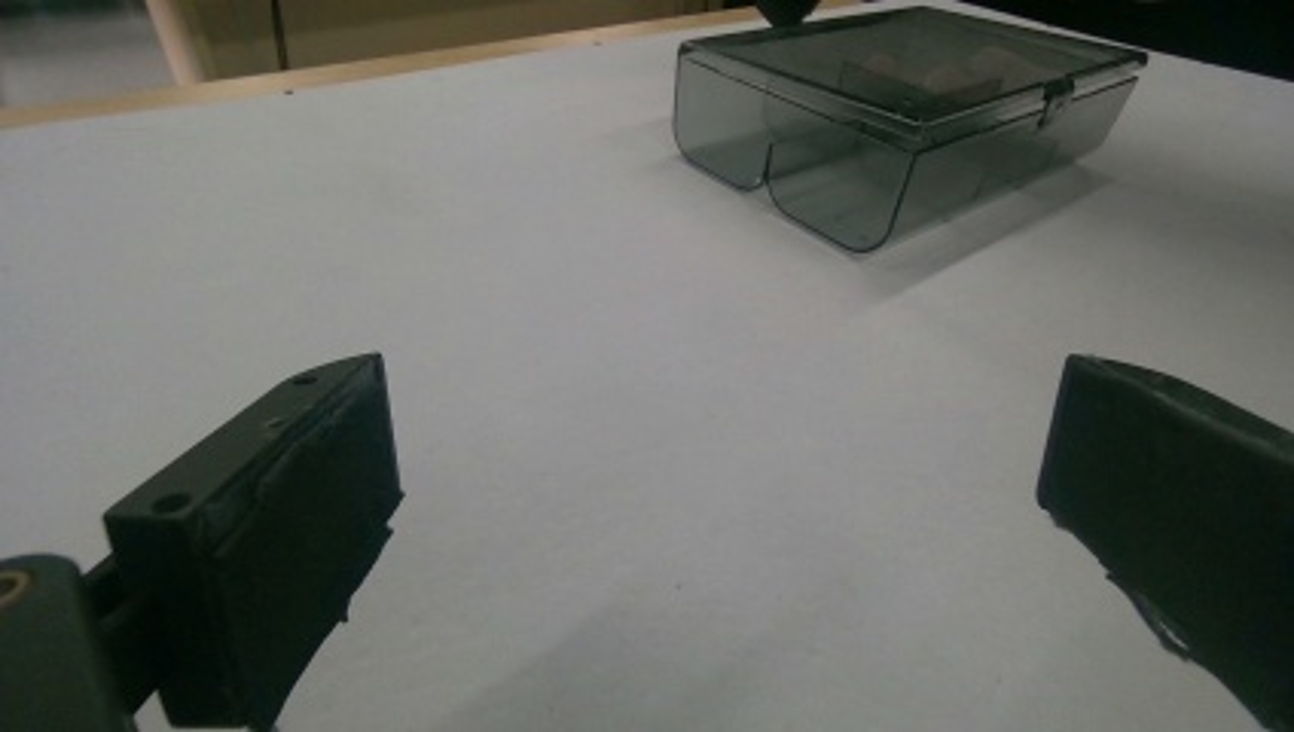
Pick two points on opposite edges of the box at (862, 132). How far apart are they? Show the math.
Physical size ≈ 21.2 cm
Opposite edges: (686, 159), (1130, 93)
Size in the image = √((1130 - 686)² + (159 - 93)²) = 449 px
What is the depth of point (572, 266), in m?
0.24
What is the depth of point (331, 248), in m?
0.24
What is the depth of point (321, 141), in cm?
31.3
